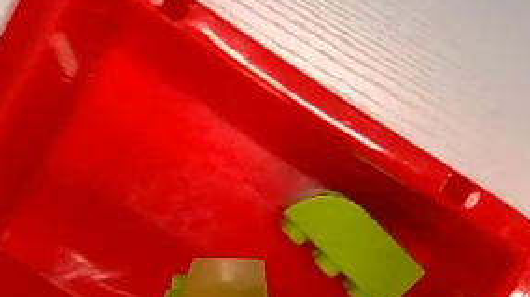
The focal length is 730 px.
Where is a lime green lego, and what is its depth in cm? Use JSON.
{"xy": [351, 243], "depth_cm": 23.2}
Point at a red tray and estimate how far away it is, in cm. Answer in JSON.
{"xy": [127, 141], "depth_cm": 26.7}
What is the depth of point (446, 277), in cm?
22.7
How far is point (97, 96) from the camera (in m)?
0.265
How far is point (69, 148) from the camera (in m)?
0.269
